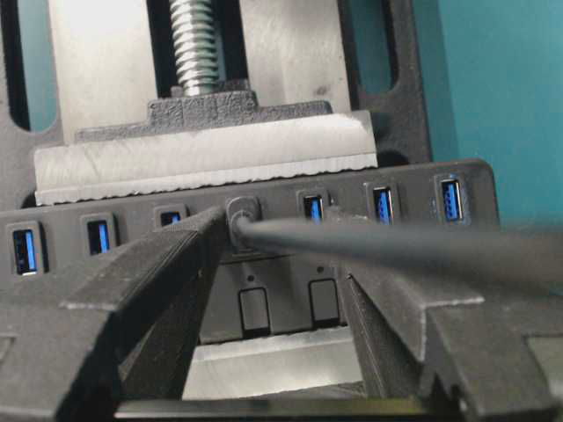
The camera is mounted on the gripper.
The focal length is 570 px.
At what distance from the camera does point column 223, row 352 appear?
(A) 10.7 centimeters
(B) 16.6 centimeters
B
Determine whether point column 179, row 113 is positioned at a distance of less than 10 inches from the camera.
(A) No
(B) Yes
B
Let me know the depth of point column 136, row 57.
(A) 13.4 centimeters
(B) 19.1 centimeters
B
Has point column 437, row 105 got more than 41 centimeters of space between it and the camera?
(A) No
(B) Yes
A
